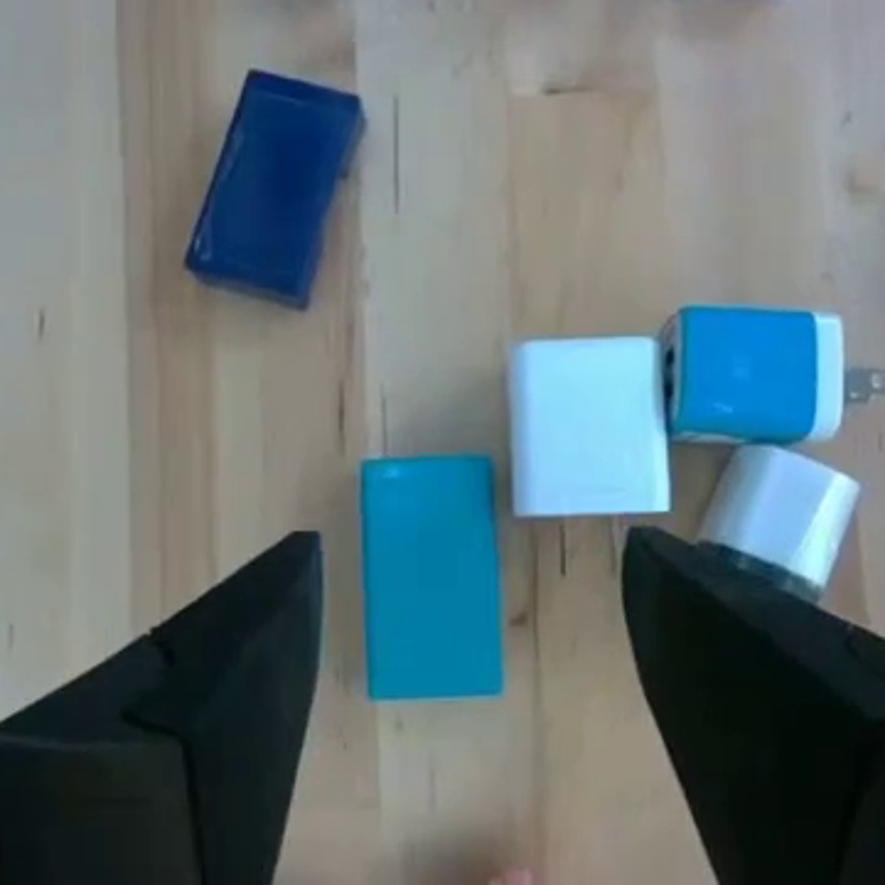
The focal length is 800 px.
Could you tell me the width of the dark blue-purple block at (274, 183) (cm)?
About 3.4 centimetres.
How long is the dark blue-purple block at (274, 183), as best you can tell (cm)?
It's 6.3 centimetres long.
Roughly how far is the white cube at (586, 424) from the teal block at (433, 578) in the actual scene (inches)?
roughly 2.2 inches
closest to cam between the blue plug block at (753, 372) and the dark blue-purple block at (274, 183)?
The blue plug block is closer to the camera.
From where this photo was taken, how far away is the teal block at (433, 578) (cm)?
21.0 centimetres from the camera.
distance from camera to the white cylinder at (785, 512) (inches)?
Somewhere near 7.6 inches.
